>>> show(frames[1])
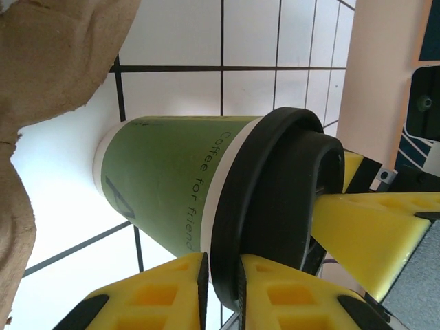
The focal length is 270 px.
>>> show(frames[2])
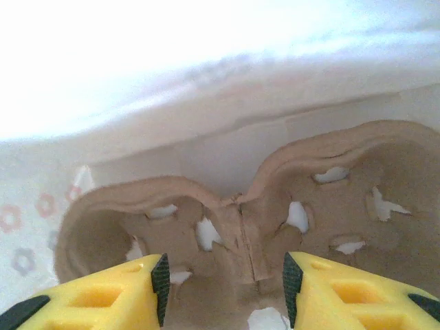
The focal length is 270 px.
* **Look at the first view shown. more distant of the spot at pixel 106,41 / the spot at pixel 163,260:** The spot at pixel 163,260.
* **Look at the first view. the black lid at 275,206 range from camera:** 3.4 inches.
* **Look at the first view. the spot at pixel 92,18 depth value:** 3.9 inches.
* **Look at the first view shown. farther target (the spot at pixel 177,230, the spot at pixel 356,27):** The spot at pixel 356,27.
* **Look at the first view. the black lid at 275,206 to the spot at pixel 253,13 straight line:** 8.8 inches.
